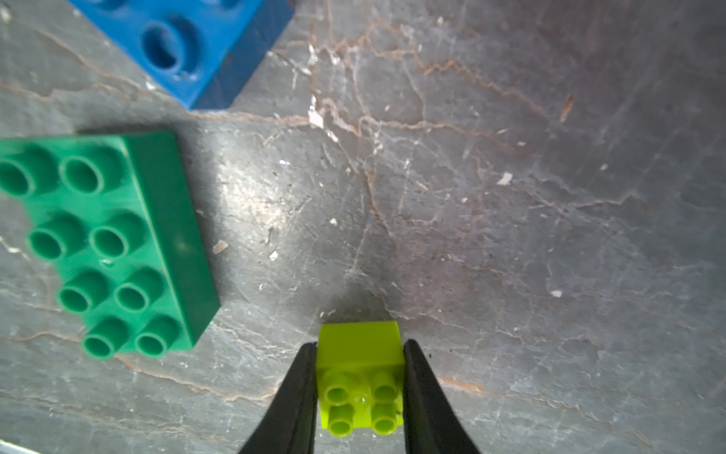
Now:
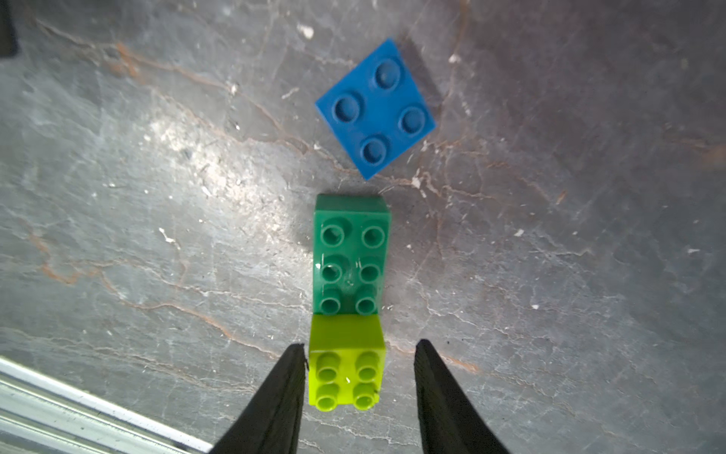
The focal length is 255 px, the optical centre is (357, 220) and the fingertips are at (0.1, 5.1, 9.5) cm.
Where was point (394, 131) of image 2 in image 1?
[201, 9]
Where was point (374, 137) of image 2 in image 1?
[157, 20]
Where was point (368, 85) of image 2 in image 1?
out of view
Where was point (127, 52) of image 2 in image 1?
out of view
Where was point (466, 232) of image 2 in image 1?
[417, 188]
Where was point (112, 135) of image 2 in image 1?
out of view
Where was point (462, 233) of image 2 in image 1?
[410, 191]
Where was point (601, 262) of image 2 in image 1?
[661, 211]
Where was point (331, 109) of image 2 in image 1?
out of view
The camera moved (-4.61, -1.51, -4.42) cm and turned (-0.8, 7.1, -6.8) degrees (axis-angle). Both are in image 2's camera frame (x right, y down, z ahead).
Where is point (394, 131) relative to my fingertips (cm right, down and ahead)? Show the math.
In image 1: (201, 9)
Lens distortion: small
Corrected for the turn = (201, 9) rotated by (0.8, -7.1, 6.8) degrees = (182, -36)
Parallax in x = 182 - 394 = -212 px
Pixels from centre = 182 - 357 = -175 px
Depth = (focal length · move right - pixels from centre · move ahead) / parallax = (255 · (-4.61) - (-175) · (-4.42)) / (-212) = (-1175.55 - 773.5) / (-212) = -1949.05 / (-212) = 9.2 cm
Right of the camera ≈ 1.3 cm
Down from the camera ≈ -3.0 cm
Offset = (right, down, depth) - fingertips = (1.3, -3.0, 9.2) - (0.1, 5.1, 9.5) = (1.2, -8.1, -0.3) cm
Between the fingers? no
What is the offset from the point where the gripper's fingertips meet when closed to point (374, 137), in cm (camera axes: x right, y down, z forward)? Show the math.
In image 1: (157, 20)
Lens distortion: small
Corrected for the turn = (157, 20) rotated by (0.8, -7.1, 6.8) degrees = (127, -36)
Parallax in x = 127 - 374 = -247 px
Pixels from centre = 127 - 357 = -230 px
Depth = (focal length · move right - pixels from centre · move ahead) / parallax = (255 · (-4.61) - (-230) · (-4.42)) / (-247) = (-1175.55 - 1016.6) / (-247) = -2192.15 / (-247) = 8.9 cm
Right of the camera ≈ 0.6 cm
Down from the camera ≈ -2.7 cm
Offset = (right, down, depth) - fingertips = (0.6, -2.7, 8.9) - (0.1, 5.1, 9.5) = (0.5, -7.8, -0.6) cm
Between the fingers? no
